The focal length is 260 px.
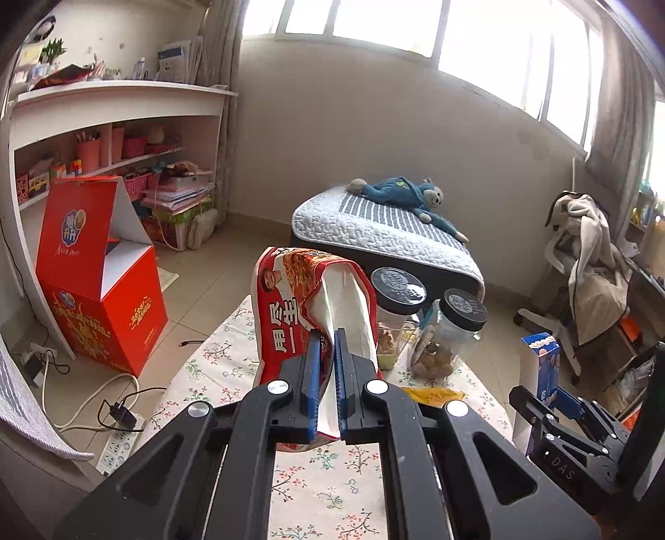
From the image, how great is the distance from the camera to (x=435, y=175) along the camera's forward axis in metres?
1.06

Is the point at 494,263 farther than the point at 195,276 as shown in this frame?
Yes

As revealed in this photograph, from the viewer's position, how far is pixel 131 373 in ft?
1.65

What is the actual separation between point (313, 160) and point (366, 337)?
1.16 metres

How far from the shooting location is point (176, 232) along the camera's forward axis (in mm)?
1011

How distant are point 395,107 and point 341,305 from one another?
1150mm

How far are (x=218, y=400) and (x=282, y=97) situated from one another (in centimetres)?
121.2

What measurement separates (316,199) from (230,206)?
0.72 metres

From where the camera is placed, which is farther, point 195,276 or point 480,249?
point 480,249

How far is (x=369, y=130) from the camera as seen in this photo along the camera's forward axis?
1.01 meters

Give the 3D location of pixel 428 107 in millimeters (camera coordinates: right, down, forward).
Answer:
(452, -750, 905)

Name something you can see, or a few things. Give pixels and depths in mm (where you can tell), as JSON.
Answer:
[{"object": "floral table", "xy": [233, 366], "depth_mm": 378}, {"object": "yellow wrapper", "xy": [432, 393], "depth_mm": 380}, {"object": "red carton", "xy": [100, 291]}, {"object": "red snack bag", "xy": [291, 308], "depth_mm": 124}]

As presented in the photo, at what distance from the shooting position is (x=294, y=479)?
0.25m

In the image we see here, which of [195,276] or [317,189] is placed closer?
[195,276]

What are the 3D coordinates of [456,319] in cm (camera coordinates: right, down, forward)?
(20.2, 7.0, 36.3)

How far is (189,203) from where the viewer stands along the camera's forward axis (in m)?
0.96

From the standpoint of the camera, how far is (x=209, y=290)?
896 mm

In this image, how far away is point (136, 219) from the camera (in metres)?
0.48
